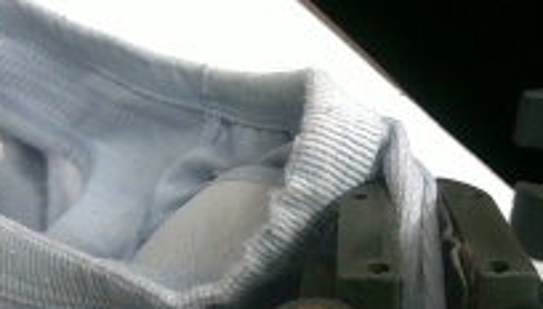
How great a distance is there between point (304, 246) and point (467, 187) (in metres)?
0.034

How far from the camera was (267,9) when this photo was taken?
432 mm

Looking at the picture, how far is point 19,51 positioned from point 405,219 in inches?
5.17

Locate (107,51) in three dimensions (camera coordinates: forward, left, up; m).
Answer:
(0.174, 0.045, 0.028)

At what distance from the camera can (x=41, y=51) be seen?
179mm

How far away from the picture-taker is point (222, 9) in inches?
16.16

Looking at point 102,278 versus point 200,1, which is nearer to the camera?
point 102,278

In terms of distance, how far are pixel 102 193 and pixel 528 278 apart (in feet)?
0.396

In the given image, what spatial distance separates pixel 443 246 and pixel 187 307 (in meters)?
0.051

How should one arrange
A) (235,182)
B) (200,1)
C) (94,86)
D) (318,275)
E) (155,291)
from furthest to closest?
1. (200,1)
2. (94,86)
3. (235,182)
4. (155,291)
5. (318,275)

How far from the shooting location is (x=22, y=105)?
176mm

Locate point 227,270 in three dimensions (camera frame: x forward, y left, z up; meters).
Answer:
(0.120, 0.009, -0.024)

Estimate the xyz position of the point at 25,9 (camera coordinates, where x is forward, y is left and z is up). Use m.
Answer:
(0.180, 0.069, 0.041)

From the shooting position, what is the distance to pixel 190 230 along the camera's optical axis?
139 mm

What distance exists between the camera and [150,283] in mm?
114

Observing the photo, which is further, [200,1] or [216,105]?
[200,1]

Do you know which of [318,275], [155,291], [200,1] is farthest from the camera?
[200,1]

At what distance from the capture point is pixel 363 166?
11.2 centimetres

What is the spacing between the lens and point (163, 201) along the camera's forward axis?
0.538 ft

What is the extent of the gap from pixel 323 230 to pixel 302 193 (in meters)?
0.011

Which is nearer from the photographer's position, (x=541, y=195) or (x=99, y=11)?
(x=541, y=195)

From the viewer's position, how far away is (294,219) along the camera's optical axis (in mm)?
110

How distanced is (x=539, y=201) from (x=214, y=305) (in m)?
0.103
